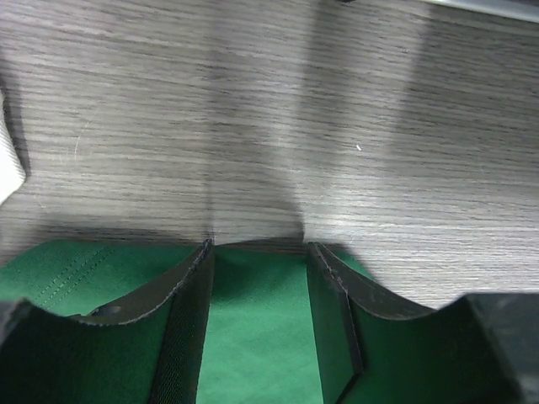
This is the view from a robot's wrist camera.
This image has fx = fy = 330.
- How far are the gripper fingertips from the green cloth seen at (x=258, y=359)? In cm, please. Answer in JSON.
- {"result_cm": 8.8}
